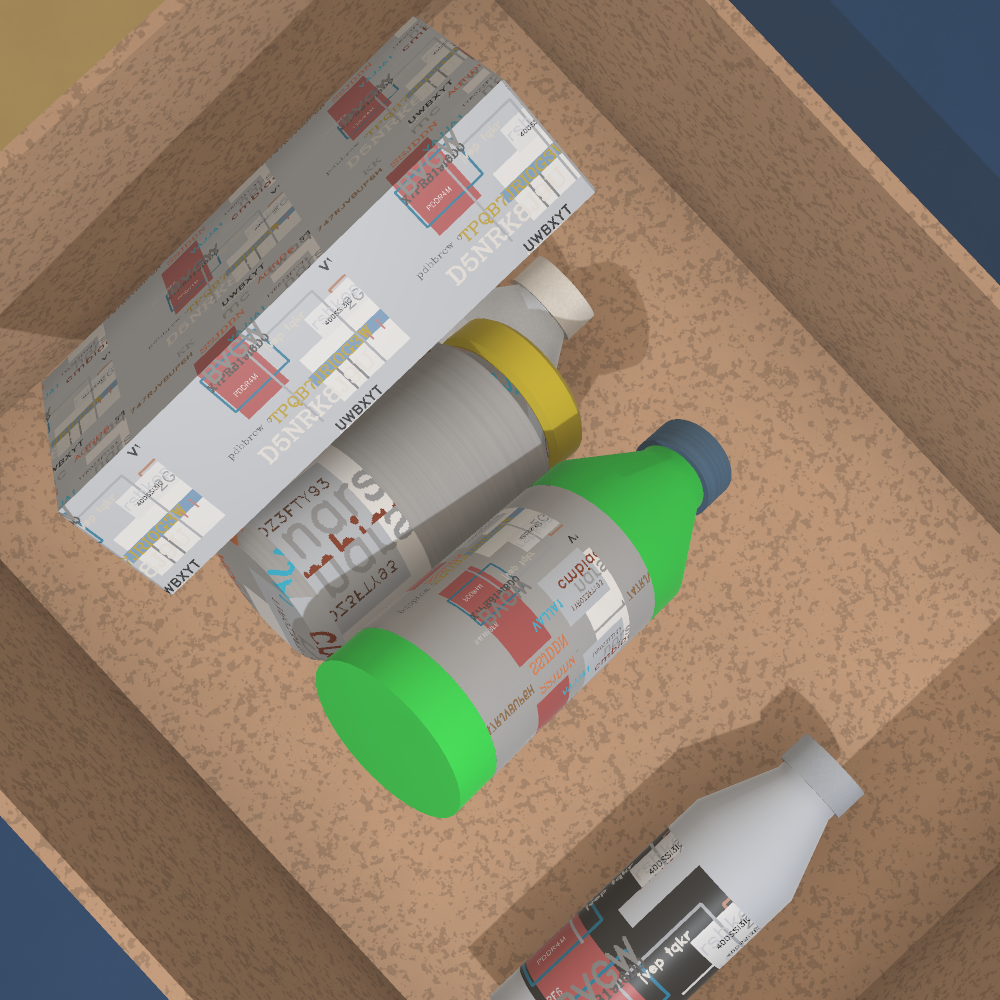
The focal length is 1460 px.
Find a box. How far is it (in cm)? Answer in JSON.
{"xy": [301, 303], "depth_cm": 39.7}
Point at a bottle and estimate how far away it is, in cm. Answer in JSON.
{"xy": [694, 889], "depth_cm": 51.6}
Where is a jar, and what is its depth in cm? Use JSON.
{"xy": [404, 486], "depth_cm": 43.6}
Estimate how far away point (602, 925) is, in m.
0.524
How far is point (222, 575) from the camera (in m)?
0.568
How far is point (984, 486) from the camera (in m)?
0.537
